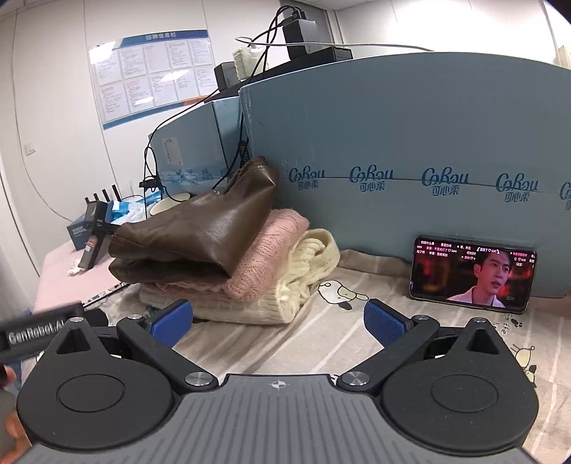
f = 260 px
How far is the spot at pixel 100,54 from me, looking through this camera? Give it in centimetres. 143.6 centimetres
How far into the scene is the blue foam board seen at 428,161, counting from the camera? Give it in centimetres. 24.1 centimetres
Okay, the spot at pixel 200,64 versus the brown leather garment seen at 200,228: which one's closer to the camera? The brown leather garment seen at 200,228
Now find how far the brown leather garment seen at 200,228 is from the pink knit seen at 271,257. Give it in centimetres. 7.7 centimetres
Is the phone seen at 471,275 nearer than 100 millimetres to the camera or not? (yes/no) No
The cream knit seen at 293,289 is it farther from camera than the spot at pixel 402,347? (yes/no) Yes
